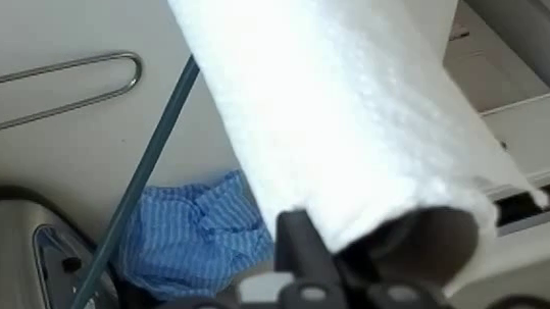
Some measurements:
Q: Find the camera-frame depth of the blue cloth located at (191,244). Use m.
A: 0.561 m or so.
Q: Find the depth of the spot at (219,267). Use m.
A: 0.572 m or so.
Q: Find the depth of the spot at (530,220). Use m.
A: 0.961 m or so.
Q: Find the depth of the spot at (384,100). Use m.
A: 0.166 m or so.
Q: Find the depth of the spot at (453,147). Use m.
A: 0.162 m or so.
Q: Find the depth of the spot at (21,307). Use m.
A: 0.435 m or so.
